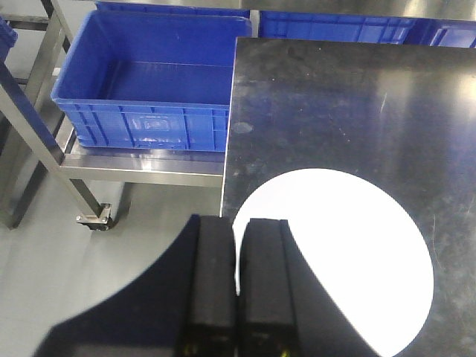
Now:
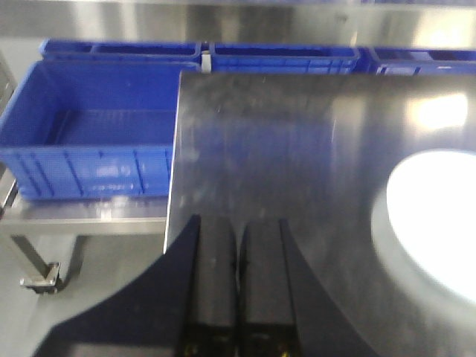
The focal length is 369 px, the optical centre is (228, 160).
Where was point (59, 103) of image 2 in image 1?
[111, 53]
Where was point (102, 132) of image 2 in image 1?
[151, 85]
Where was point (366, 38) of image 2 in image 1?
[433, 10]
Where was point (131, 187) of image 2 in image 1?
[178, 141]
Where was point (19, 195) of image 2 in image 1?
[77, 142]
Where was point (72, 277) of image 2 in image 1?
[121, 217]
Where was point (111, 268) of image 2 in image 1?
[155, 211]
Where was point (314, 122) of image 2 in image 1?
[368, 98]
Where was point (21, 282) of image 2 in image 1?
[78, 219]
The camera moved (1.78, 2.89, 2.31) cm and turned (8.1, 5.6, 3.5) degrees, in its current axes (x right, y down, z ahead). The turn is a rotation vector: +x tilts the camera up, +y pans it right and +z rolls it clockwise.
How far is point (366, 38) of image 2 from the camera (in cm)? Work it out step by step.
Same point in image 1: (433, 10)
Lens distortion: small
With the camera's turn undone = (433, 10) rotated by (-8.1, -5.6, -3.5) degrees = (373, 63)
Parallax in y = 63 - 38 = 25 px
Pixels from centre = 63 - 160 = -97 px
Depth = (focal length * move down - pixels from centre * move ahead) / parallax = (369 * 2.89 - (-97) * 2.31) / 25 = (1066.41 - (-224.07)) / 25 = 1290.48 / 25 = 51.6 cm
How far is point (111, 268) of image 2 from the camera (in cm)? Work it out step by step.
Same point in image 1: (155, 211)
Lens distortion: small
With the camera's turn undone = (155, 211) rotated by (-8.1, -5.6, -3.5) degrees = (119, 273)
Parallax in x = 119 - 111 = 8 px, too small to triangulate
Estimated depth ≈ 122.0 cm
